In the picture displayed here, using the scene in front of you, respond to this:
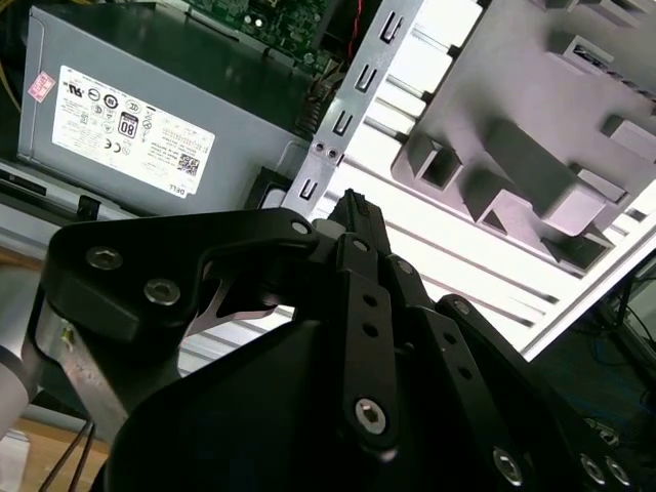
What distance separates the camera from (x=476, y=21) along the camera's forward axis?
1.017 feet

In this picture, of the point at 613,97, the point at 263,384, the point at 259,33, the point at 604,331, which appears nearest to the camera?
the point at 263,384

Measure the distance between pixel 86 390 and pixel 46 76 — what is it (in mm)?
185

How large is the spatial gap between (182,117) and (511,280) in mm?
378

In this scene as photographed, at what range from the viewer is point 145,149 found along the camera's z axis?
8.31 inches

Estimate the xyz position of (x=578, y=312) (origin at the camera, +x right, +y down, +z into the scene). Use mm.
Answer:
(288, 78, 459)

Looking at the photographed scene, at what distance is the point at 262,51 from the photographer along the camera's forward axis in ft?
1.051

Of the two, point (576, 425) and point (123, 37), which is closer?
point (576, 425)

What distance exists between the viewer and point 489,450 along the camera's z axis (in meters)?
0.066

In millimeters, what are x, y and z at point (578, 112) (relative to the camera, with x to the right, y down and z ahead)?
(211, -110, 336)

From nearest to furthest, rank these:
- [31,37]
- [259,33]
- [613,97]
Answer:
[31,37] → [259,33] → [613,97]

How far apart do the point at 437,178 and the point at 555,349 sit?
1.544 m

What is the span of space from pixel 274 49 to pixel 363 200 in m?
0.216

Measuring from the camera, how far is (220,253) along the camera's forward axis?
0.093 metres

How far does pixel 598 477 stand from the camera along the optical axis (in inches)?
2.93

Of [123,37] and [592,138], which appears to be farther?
[592,138]

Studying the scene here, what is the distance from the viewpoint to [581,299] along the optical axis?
44.9cm

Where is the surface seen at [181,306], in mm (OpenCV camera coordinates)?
(-27, 12, 74)

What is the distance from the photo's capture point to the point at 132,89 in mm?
196

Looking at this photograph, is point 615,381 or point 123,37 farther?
point 615,381

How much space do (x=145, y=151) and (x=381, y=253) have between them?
0.496 feet

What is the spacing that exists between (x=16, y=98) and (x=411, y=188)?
314 mm

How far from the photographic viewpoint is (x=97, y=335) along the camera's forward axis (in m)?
0.072
